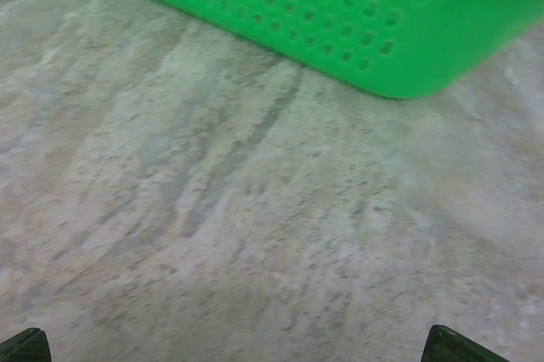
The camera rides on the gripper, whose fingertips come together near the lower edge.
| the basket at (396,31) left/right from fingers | Right 5.1 centimetres. |
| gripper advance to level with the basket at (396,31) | 6.7 centimetres. |
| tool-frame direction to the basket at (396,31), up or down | Up. |
